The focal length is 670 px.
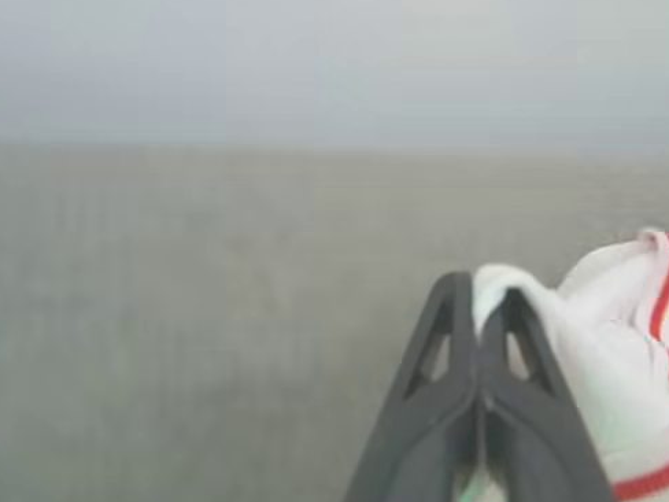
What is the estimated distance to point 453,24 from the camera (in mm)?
439

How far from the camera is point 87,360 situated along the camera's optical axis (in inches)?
9.31

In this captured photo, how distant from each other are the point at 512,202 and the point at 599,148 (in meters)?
0.262

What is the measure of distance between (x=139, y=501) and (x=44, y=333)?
0.067 m

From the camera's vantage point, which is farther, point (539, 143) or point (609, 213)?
point (539, 143)

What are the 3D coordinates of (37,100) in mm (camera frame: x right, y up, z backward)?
(-171, 90, -431)

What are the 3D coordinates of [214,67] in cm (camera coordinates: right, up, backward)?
(-7.3, 11.6, -43.5)

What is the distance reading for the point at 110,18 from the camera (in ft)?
1.316

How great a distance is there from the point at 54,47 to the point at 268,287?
23.0 cm

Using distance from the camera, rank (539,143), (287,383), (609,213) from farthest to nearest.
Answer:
(539,143) > (609,213) > (287,383)

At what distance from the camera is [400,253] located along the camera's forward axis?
11.71 inches

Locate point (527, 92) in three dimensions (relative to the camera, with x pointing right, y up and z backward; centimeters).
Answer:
(14.6, 12.2, -49.3)

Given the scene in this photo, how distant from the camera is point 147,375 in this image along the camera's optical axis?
0.772 feet

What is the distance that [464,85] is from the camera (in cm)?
47.9

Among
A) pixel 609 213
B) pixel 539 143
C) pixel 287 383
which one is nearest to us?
pixel 287 383

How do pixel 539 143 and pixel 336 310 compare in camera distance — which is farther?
pixel 539 143

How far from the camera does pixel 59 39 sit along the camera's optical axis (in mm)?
405

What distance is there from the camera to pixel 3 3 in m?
0.385

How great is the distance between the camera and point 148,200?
0.975 feet

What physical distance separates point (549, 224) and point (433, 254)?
76 mm

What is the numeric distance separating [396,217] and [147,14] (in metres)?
0.201

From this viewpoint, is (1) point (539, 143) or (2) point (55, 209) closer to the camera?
(2) point (55, 209)

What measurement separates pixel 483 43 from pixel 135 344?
32.2cm
